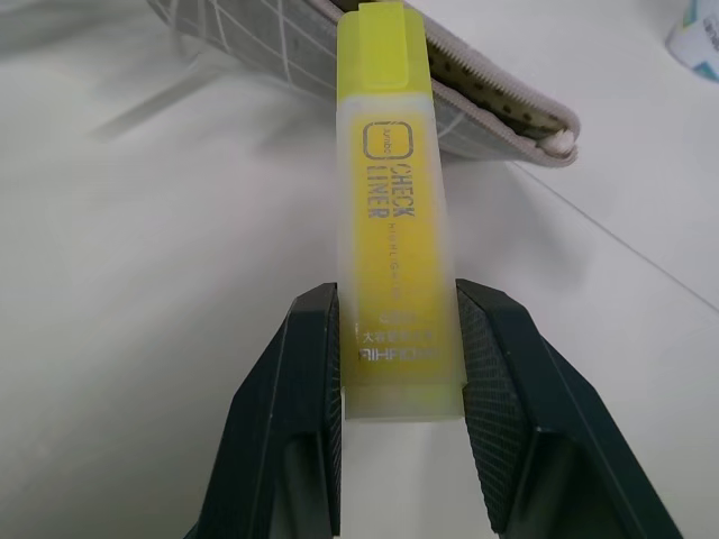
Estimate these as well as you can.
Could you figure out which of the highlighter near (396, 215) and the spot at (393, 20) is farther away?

the spot at (393, 20)

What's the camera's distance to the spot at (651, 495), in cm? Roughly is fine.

5 cm

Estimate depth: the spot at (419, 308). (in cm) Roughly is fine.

9 cm

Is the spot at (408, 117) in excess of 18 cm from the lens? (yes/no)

no

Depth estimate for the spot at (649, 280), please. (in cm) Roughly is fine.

24 cm

